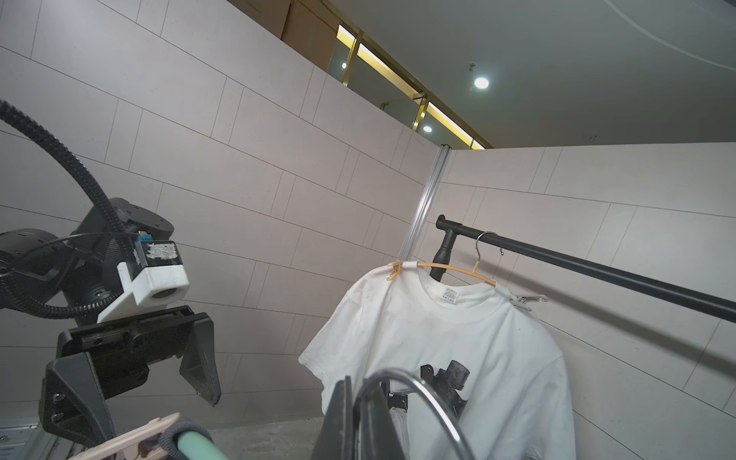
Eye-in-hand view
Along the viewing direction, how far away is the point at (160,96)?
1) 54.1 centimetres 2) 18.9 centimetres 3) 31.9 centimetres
1)
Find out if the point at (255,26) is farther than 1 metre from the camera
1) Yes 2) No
2)
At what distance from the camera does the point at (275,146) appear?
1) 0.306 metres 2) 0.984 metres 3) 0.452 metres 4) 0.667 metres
4)
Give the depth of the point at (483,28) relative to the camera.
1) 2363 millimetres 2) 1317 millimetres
2)
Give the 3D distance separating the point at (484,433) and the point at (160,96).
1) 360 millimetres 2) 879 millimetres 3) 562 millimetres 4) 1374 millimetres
2)
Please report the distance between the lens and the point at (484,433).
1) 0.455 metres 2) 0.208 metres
1)
